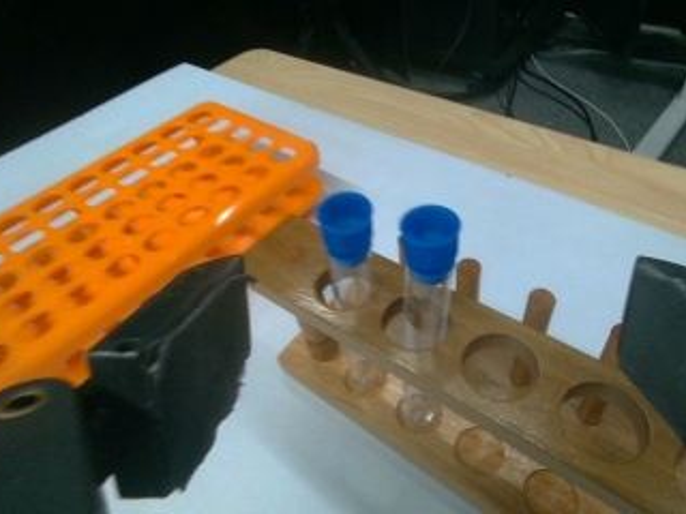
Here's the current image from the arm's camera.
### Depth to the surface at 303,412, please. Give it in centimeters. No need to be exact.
Approximately 23 centimeters.

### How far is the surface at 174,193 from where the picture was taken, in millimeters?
Approximately 286 millimeters.

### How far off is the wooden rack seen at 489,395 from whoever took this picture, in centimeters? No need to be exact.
Approximately 14 centimeters.

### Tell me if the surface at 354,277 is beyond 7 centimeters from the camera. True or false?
True.

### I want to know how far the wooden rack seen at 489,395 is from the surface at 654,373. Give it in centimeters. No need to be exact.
Approximately 7 centimeters.

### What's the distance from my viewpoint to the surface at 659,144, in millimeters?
Approximately 1222 millimeters.

